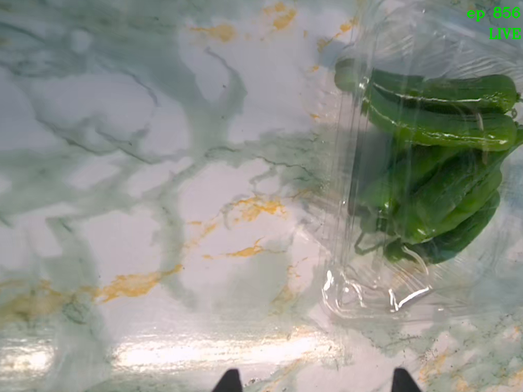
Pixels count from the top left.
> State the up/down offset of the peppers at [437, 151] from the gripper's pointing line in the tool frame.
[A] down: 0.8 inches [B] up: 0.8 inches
[B]
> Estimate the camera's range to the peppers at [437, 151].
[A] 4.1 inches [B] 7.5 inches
[B]
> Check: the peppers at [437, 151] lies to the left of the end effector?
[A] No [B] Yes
[A]
